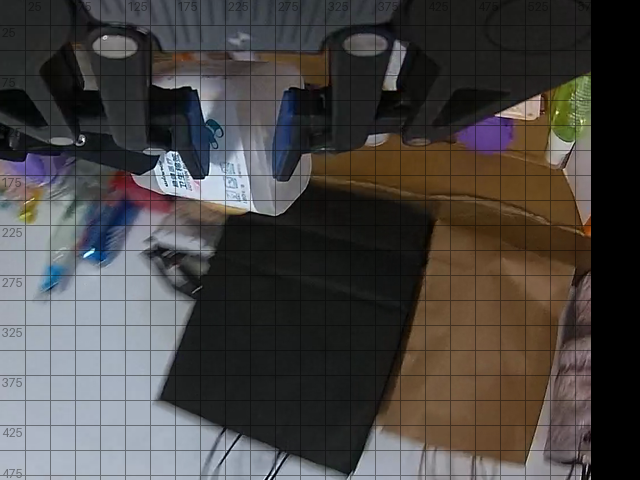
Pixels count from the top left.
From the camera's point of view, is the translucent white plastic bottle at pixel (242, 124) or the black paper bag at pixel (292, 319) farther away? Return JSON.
{"value": "black paper bag"}
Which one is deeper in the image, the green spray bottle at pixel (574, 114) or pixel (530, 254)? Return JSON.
{"value": "pixel (530, 254)"}
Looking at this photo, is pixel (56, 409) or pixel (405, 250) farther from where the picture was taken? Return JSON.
{"value": "pixel (56, 409)"}
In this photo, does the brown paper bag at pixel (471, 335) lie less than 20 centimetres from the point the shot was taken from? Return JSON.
{"value": false}
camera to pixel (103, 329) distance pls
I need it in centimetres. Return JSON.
{"value_cm": 66.2}
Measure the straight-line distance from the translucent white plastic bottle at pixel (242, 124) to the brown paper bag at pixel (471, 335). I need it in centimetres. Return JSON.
{"value_cm": 43.7}
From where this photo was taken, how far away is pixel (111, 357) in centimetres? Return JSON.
{"value_cm": 63.6}
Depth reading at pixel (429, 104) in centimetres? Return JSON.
{"value_cm": 8.2}
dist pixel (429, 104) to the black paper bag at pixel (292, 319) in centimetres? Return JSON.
{"value_cm": 43.1}
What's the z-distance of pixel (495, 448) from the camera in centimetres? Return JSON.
{"value_cm": 44.3}
